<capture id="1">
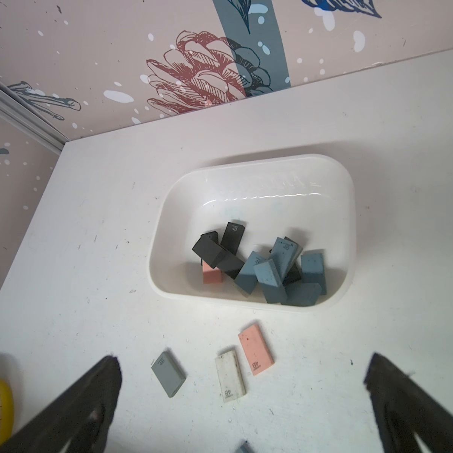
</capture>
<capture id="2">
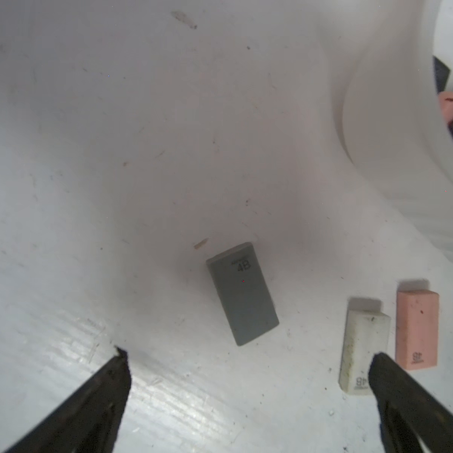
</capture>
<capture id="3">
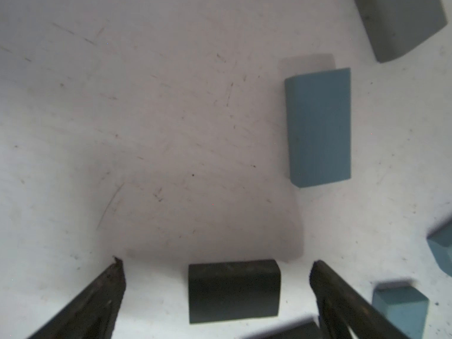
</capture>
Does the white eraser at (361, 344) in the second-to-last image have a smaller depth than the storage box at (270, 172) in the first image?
yes
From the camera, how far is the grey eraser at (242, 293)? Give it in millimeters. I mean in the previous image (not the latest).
129
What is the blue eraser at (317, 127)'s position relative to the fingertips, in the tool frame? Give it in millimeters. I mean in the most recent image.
right 42; up 61; forward 17
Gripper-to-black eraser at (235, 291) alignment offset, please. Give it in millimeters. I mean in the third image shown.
right 9; down 7
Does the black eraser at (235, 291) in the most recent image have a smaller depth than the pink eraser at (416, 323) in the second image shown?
yes
